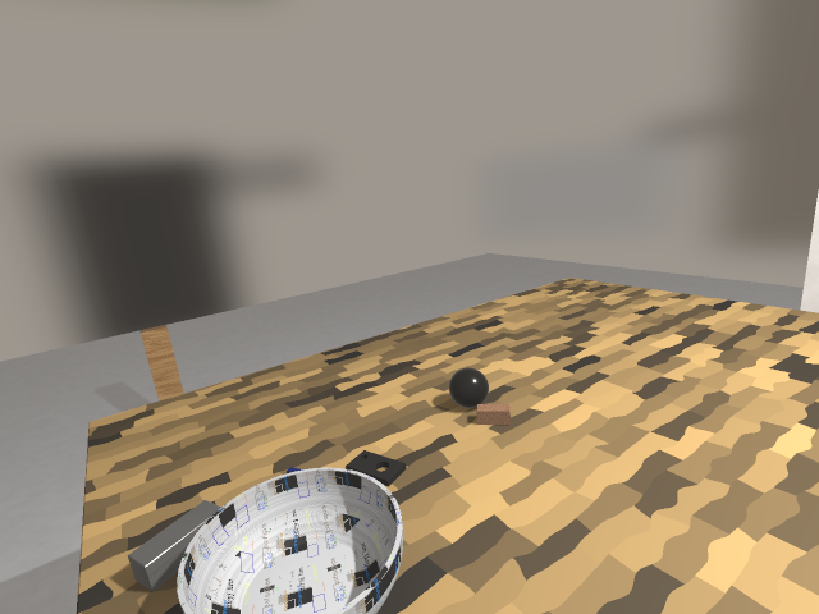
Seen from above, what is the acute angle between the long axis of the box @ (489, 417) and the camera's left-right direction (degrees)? 11°
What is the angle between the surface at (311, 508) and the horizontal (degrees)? 55°
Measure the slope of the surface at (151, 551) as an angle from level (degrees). 1°
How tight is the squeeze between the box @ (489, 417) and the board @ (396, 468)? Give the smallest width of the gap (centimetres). 14.7 cm
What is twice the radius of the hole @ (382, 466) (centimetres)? 2.1 cm
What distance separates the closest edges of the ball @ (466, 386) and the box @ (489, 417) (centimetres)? 1.0 cm
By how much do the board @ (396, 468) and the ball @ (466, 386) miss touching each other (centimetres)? 16.1 cm
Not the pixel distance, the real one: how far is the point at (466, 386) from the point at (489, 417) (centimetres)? 6.0 cm
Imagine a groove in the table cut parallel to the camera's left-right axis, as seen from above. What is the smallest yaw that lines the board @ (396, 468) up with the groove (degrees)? 33°
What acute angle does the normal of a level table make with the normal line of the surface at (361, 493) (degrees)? 78°
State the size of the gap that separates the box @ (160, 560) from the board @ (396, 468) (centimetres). 15.9 cm
